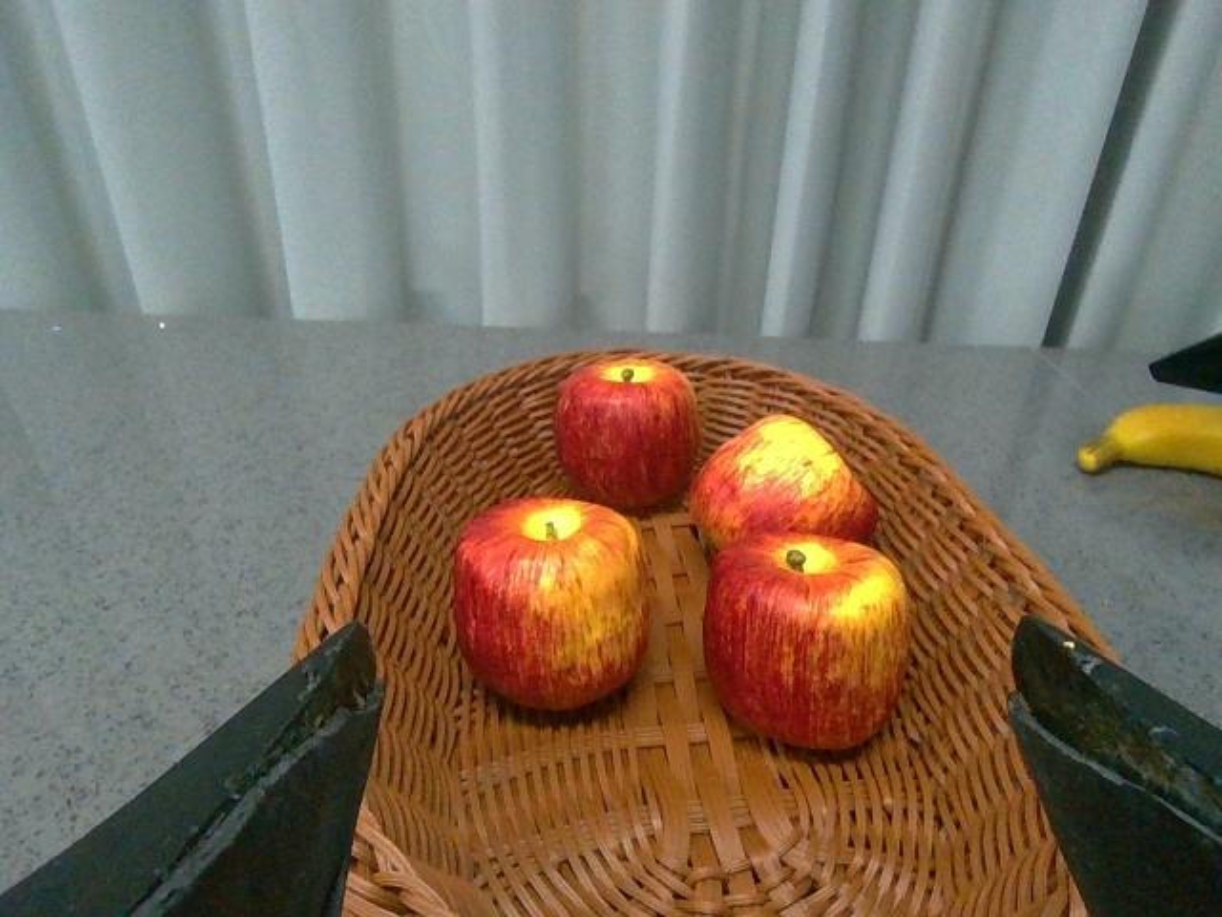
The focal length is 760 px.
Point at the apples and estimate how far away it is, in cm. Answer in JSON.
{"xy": [550, 598], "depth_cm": 23.3}
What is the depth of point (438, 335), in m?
0.639
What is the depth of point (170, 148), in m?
0.610
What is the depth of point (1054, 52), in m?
0.554
